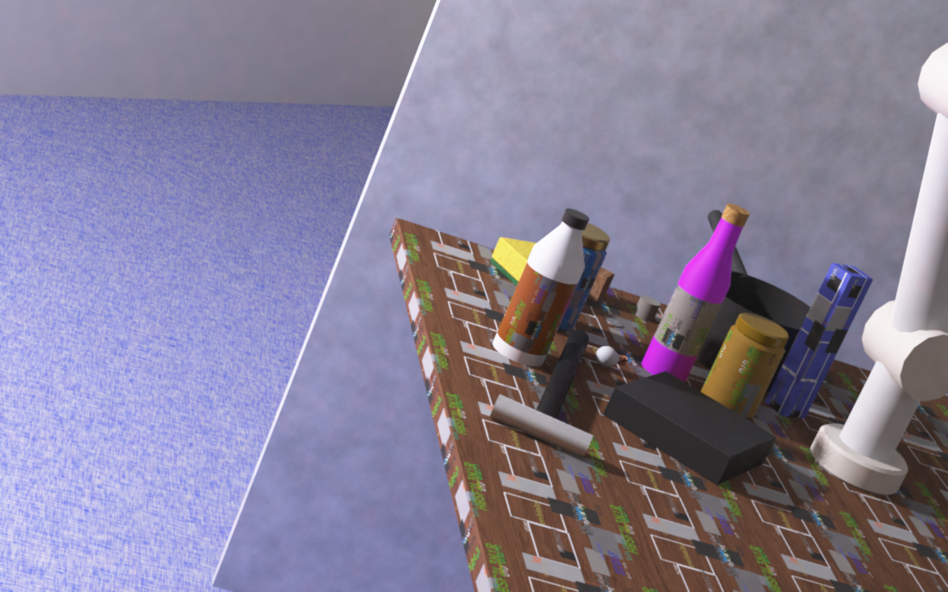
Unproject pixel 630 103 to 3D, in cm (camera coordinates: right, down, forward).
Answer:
(22.7, -27.9, 280.8)

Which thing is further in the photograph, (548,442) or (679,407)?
(679,407)

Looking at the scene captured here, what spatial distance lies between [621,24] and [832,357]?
609 mm

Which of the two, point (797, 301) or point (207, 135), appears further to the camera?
point (207, 135)

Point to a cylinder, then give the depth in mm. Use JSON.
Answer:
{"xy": [646, 308], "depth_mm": 2596}

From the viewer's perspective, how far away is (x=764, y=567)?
78.89 inches

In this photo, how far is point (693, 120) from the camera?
9.286 feet

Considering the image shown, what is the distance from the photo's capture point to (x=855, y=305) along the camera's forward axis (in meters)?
2.43

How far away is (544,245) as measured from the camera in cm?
224.6

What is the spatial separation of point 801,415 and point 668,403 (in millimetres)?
319

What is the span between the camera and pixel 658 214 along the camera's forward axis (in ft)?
9.45

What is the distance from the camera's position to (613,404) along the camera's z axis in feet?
7.27

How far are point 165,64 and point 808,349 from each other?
10.117 feet

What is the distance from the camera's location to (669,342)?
2.40 metres

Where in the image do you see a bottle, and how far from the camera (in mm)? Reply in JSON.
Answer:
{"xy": [696, 300], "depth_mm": 2377}

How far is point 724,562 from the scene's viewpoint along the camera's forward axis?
197.9 cm

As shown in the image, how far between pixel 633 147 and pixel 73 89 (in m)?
2.48

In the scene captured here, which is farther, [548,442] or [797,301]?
[797,301]

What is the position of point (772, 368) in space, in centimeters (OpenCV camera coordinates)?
(36.5, 8.9, 236.5)
